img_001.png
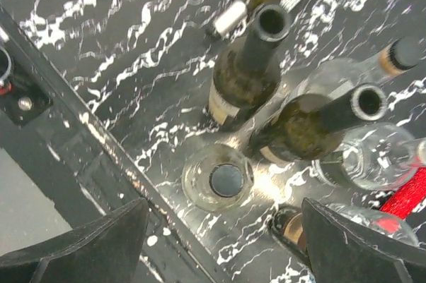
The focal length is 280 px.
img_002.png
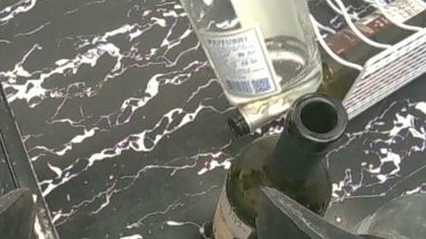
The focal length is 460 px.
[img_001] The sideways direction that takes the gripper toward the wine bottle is right.
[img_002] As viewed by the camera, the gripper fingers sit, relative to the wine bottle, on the left.
